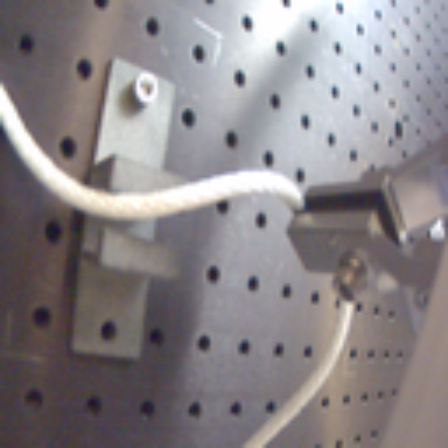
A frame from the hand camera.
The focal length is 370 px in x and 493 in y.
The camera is 0.142 m above the table.
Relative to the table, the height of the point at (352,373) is 0.000 m.
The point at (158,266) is 0.029 m above the table.
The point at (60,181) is 0.021 m above the table.
